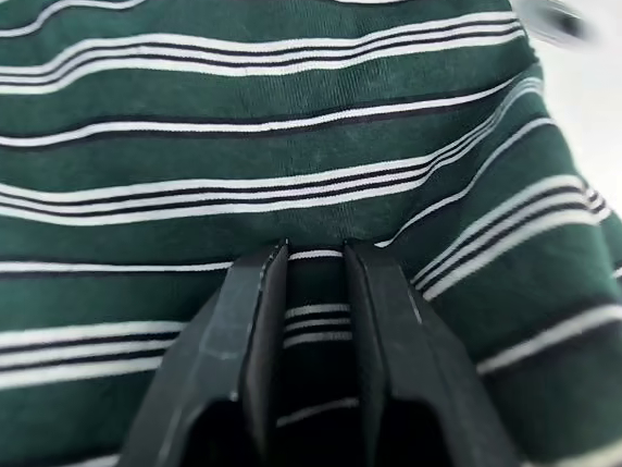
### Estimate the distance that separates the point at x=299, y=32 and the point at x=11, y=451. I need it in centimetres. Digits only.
13.6

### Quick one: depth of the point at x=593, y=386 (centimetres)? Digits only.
6.0

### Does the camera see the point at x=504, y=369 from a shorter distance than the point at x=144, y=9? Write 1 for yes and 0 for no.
1

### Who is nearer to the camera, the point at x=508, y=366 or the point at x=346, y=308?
point at x=508, y=366

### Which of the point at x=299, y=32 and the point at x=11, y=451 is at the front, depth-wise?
point at x=11, y=451

